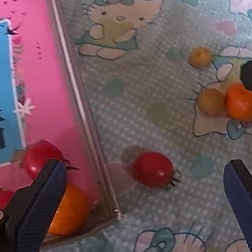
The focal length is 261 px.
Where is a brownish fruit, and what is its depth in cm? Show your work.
Location: (211, 101)
Endpoints: (209, 87), (211, 116)
Apparent size = √((211 - 209)² + (116 - 87)²) = 29 px
Real size ≈ 2.8 cm
Distance = focal length · real size / apparent size = 261 · 2.8 / 29 = 25.2 cm
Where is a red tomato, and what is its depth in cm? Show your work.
Location: (153, 169)
Endpoints: (134, 160), (172, 179)
Apparent size = √((172 - 134)² + (179 - 160)²) = 42 px
Real size ≈ 3.3 cm
Distance = focal length · real size / apparent size = 261 · 3.3 / 42 = 20.5 cm
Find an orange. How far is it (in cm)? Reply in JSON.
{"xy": [244, 102], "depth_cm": 23.6}
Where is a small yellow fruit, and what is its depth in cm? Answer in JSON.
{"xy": [199, 57], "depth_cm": 27.1}
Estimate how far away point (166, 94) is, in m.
0.250
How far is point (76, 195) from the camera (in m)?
0.159
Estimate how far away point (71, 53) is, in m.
0.219
